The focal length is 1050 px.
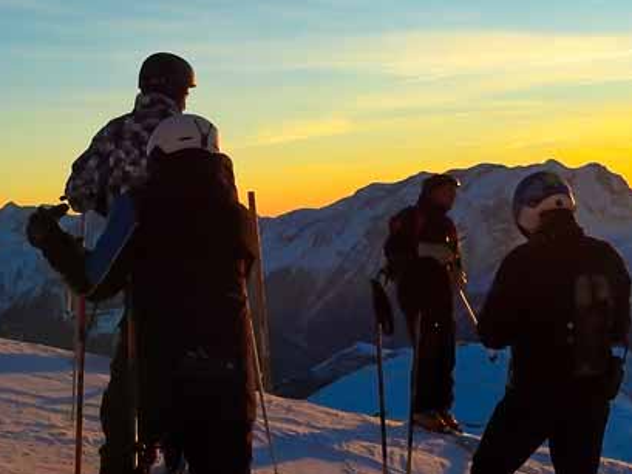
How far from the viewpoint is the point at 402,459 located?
925 cm

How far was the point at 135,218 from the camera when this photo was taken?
409cm

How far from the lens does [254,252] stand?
13.9 feet

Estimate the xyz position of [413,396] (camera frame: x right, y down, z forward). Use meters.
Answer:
(0.79, 1.27, 8.28)

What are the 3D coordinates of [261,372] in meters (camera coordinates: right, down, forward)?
(-0.34, 0.91, 7.10)

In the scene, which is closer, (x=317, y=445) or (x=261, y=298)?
(x=261, y=298)

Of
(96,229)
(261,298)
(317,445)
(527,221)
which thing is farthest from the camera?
(317,445)

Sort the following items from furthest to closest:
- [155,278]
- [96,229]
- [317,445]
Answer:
[317,445] → [96,229] → [155,278]

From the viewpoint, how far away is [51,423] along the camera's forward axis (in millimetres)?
9305

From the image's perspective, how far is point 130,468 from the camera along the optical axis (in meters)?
4.44

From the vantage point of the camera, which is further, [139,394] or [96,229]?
[96,229]

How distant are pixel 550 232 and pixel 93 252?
2.10m

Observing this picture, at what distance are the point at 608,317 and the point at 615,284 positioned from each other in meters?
0.18

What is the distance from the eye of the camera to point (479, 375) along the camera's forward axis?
41.0 metres

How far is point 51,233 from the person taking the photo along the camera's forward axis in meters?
4.24

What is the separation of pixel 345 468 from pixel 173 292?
5191mm

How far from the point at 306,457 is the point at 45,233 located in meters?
5.24

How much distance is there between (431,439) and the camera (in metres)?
10.3

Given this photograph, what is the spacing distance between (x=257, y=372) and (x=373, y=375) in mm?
28750

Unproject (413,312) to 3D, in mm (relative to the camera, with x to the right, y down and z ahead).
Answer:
(865, 664, 9114)

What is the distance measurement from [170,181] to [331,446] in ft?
19.4

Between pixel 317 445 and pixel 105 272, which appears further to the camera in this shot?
pixel 317 445

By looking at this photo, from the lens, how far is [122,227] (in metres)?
4.11
